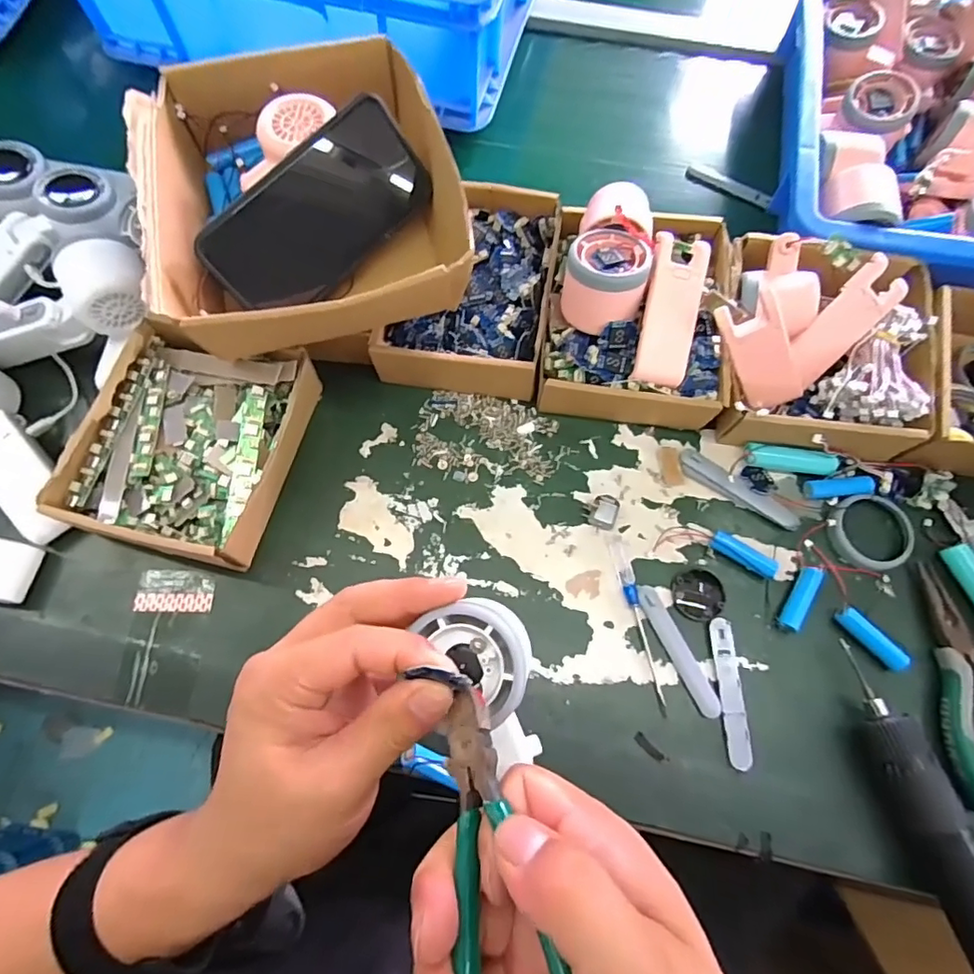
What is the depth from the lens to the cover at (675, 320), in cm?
39.5
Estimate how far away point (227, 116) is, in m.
0.368
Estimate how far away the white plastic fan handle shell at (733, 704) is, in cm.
37.7
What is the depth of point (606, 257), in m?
0.390
